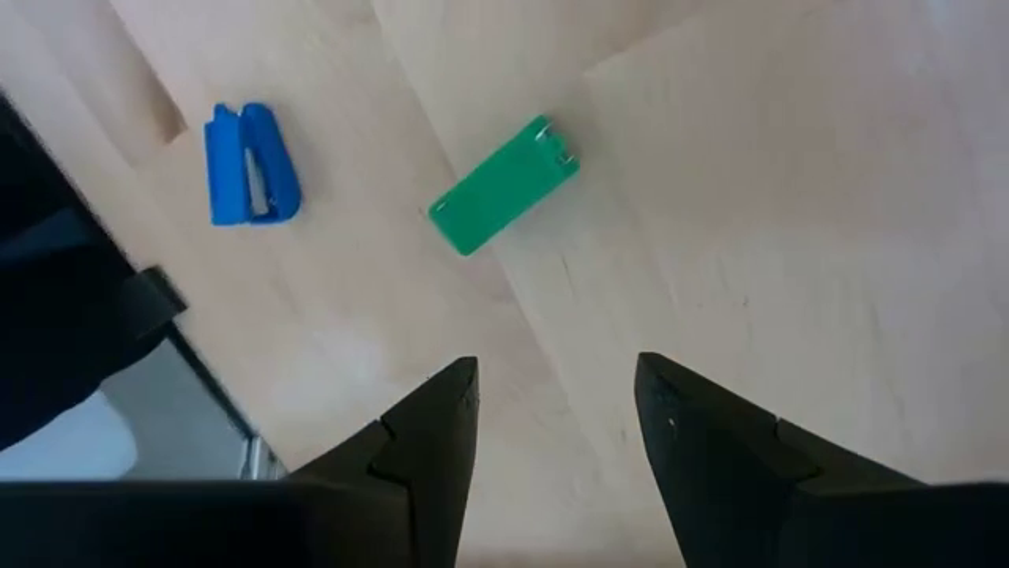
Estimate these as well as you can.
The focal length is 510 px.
The longest side of the small bright green staple remover at (530, 164) is approximately 39 mm.
A grasp on the small bright green staple remover at (530, 164) requires a jaw opening of about 16 mm.
From where the picture was taken, the small bright green staple remover at (530, 164) is about 131 mm away.
